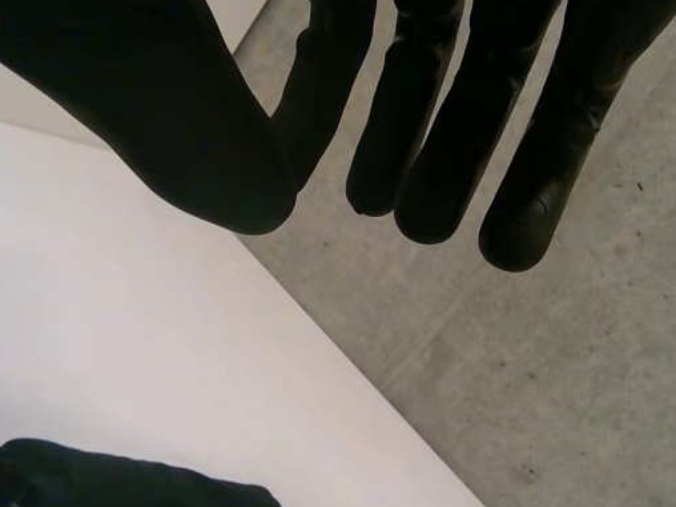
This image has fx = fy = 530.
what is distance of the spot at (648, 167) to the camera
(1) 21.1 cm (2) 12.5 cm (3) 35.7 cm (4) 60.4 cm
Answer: 4
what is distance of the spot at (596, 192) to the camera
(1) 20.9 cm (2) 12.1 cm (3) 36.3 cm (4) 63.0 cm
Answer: 4
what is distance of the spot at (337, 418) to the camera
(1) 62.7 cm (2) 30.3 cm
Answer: 1
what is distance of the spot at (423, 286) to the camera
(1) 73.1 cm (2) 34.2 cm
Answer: 1
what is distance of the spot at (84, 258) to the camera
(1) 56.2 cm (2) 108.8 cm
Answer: 1
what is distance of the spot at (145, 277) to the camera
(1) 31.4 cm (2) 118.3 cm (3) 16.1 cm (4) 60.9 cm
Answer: 4
